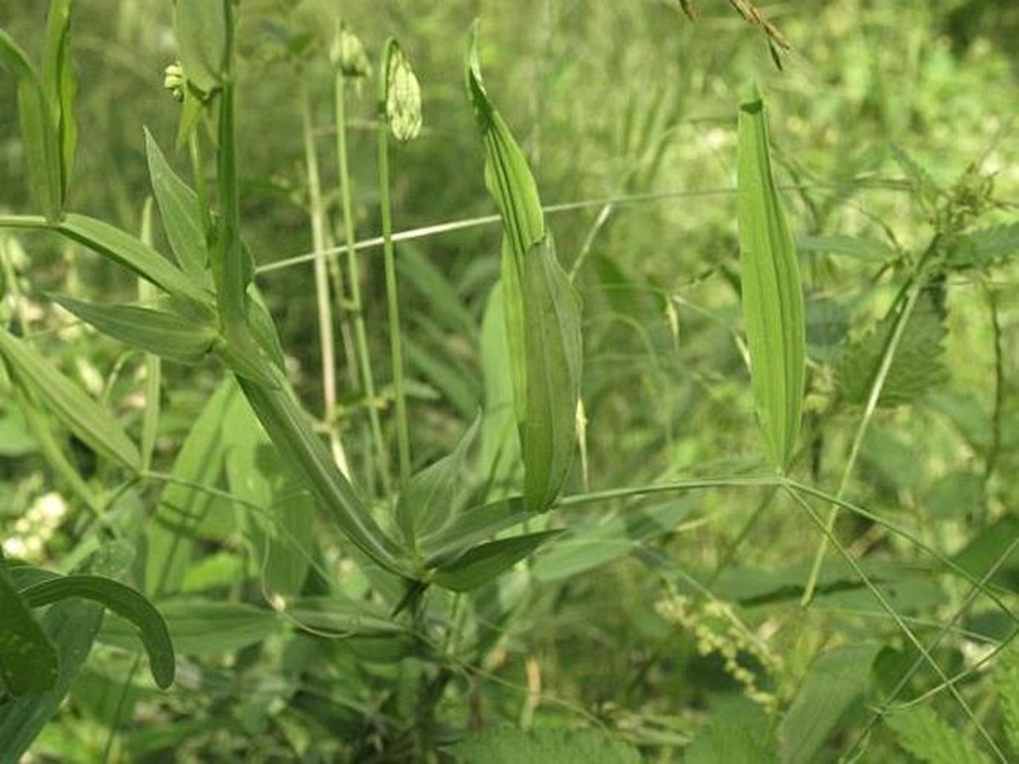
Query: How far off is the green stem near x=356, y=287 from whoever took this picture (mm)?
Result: Looking through the camera, the green stem near x=356, y=287 is about 530 mm away.
